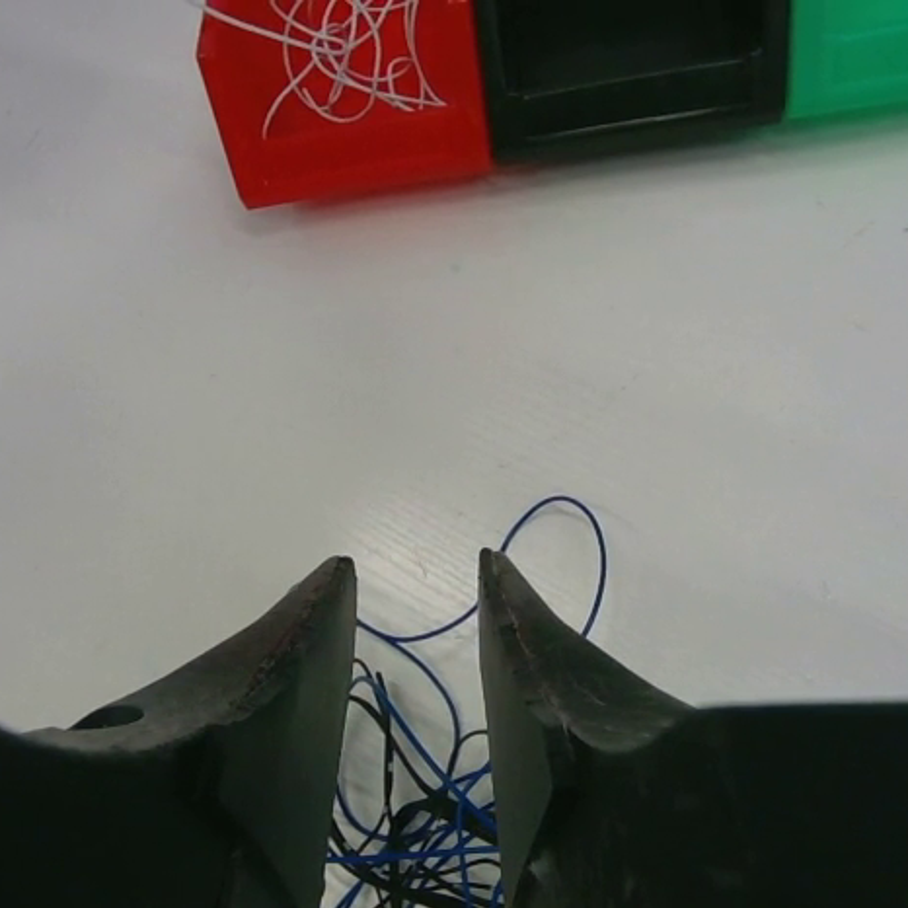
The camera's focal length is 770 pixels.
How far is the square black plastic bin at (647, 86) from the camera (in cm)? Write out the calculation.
True span ≈ 12.0 cm
Edges: (484, 80), (786, 80)
Span in the image = 786 - 484 = 302 px
Depth = focal length * true span / span in the image = 770 * 12.0 / 302 = 30.6 cm
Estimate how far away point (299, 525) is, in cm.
32.4
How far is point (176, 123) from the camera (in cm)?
43.1
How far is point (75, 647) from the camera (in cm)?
32.8
